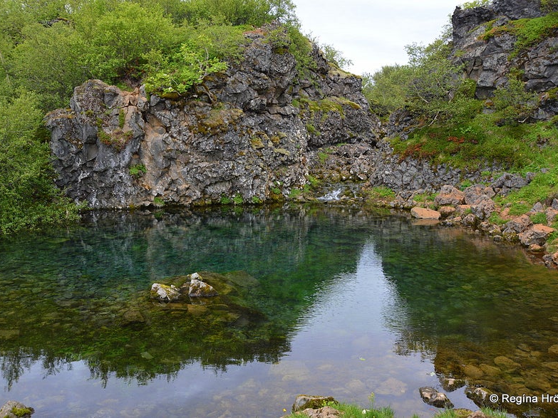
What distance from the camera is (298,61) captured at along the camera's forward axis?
63.7m

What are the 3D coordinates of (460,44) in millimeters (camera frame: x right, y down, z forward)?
(27451, -24983, 55806)

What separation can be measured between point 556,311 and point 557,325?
1.67m

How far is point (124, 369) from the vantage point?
1258cm

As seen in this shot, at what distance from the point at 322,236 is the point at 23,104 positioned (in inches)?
1266

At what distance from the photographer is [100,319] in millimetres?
16157

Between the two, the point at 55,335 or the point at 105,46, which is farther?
the point at 105,46

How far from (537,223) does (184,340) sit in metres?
28.8

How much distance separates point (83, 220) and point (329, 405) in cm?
3438

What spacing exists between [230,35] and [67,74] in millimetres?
20883

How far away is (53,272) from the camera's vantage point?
22.1 meters

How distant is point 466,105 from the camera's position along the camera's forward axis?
47.0 metres

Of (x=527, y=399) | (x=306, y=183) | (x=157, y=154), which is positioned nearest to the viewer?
(x=527, y=399)

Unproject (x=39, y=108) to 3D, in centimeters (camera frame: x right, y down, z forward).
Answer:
(-2872, -1205, 4309)

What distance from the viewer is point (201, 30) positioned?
4967cm

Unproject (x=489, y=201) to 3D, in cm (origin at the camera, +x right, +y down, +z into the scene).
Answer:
(2059, -70, 3598)

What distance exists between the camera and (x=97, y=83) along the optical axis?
41253mm

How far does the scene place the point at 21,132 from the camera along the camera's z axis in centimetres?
3405

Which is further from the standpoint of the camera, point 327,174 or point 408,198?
point 327,174

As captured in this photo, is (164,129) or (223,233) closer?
(223,233)

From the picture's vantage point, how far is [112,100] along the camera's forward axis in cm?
4191

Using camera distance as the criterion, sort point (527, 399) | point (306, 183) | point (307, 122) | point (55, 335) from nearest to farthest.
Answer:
1. point (527, 399)
2. point (55, 335)
3. point (306, 183)
4. point (307, 122)

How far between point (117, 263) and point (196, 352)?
13382mm
